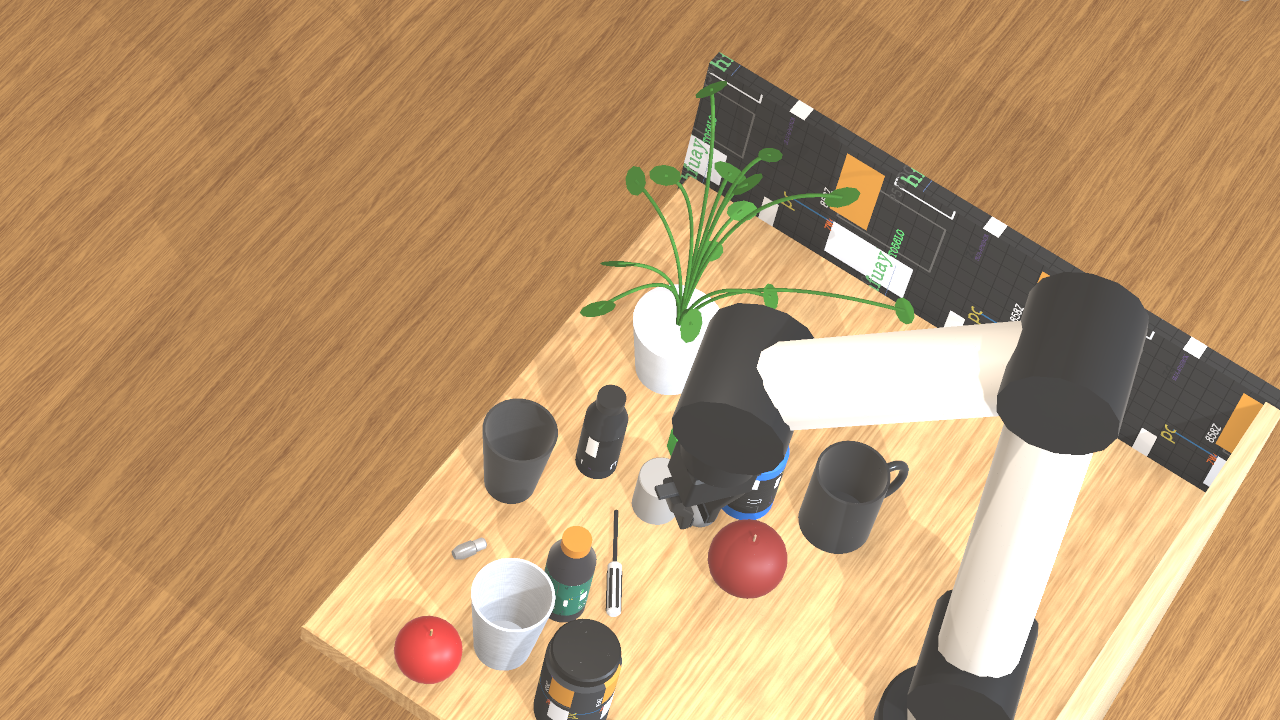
How far off is the spot at pixel <373, 533> from whoever took this picture?
=> 3.83 metres
Using depth, how far is the cylinder located at <646, 493> from the bottle located at <571, 573>?
=> 0.16 metres
How much is the distance from the plug located at <468, 548> to the spot at pixel <28, 63>?
=> 1.37 metres
What's the camera's distance to the bottle located at <571, 573>?
=> 3.03 metres
Checking: how far is the cylinder located at <646, 493> from my camera right now?
=> 3.14 metres
What's the depth of the plug located at <468, 548> in this frame?
=> 3.12 metres
hey which is further back, the spot at pixel <981, 718> or the spot at pixel <147, 90>
=> the spot at pixel <147, 90>
Estimate how far from the lens the spot at pixel <819, 501> is.
=> 3.14 metres
